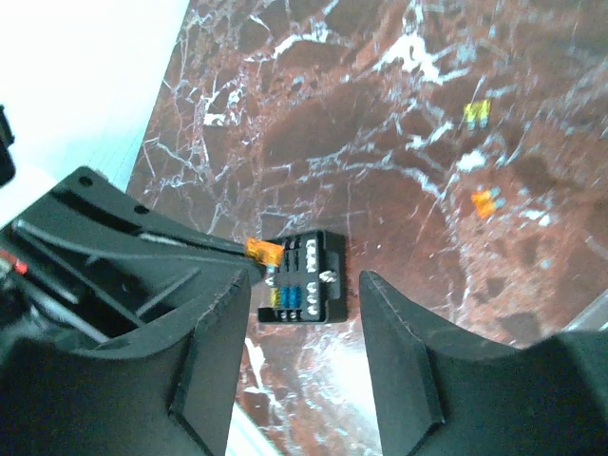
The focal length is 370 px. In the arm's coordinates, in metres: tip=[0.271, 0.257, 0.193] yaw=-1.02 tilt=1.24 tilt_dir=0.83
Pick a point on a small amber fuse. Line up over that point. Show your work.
Small amber fuse: at (264, 252)
Spot straight below the gripper: (449, 301)
Gap right in the image ≈ -0.034 m
Gap up in the image ≈ 0.016 m
Image right, in the arm's axes = (cos(yaw), sin(yaw)) = (cos(-1.02), sin(-1.02)) = (0.523, -0.852)
Image up, in the arm's axes = (-sin(yaw), cos(yaw)) = (0.852, 0.523)
Move = gap right × image right + gap up × image up = -0.034 × (0.523, -0.852) + 0.016 × (0.852, 0.523) = (-0.004, 0.037) m
Target = tip + move = (0.271, 0.257) + (-0.004, 0.037) = (0.267, 0.294) m
Length of the move = √((-0.004)² + 0.037²) = 0.037 m
Lined up already (within 0.02 m)? 0.037 ≥ 0.02, so no
